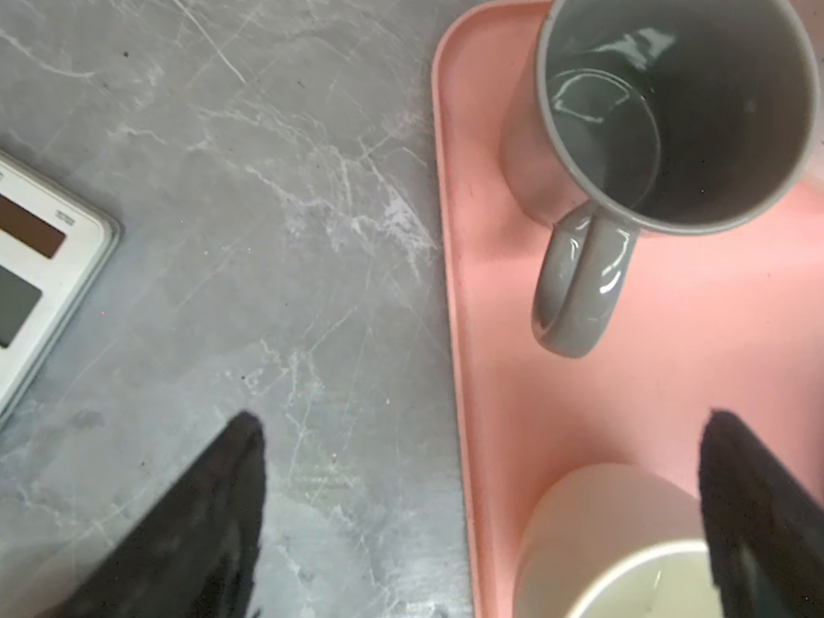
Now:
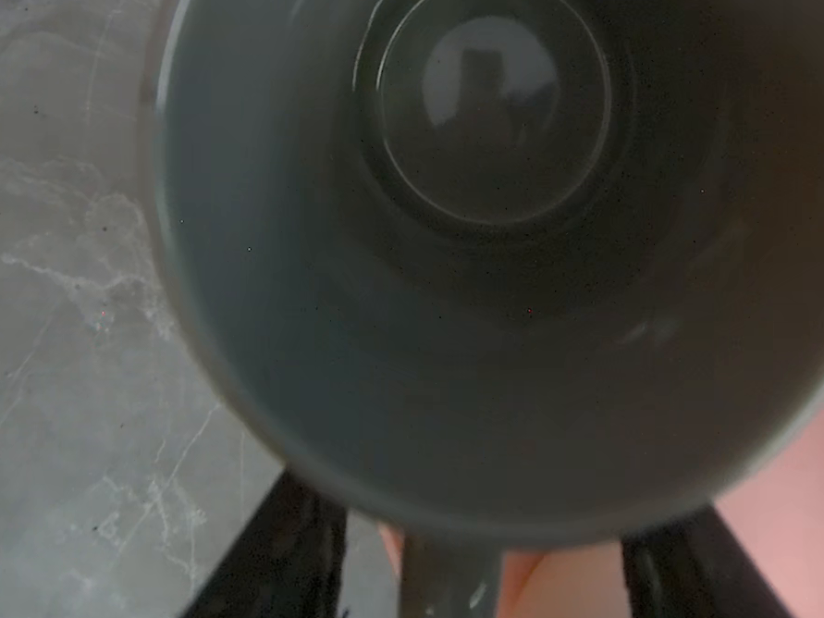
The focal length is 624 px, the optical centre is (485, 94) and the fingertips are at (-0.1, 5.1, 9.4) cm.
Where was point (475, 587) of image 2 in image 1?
[609, 262]
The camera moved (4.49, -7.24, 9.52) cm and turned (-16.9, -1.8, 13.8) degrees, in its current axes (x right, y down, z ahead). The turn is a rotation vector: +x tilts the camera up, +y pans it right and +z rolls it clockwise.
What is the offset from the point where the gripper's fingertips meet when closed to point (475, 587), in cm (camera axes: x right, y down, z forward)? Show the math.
Same point in image 1: (609, 262)
Lens distortion: small
With the camera's turn undone = (609, 262) rotated by (16.9, 1.8, -13.8) degrees = (640, 41)
Disparity in y = 41 - 587 = -546 px
Pixels from centre = 41 - 94 = -53 px
Depth = (focal length * move down - pixels from centre * move ahead) / disparity = (624 * (-7.24) - (-53) * 9.52) / (-546) = (-4517.76 - (-504.56)) / (-546) = -4013.2 / (-546) = 7.4 cm
Right of the camera: about -0.1 cm
Down from the camera: about 5.4 cm
Offset = (right, down, depth) - fingertips = (-0.1, 5.4, 7.4) - (-0.1, 5.1, 9.4) = (0.0, 0.3, -2.0) cm
Is that point where the fingertips would close? yes
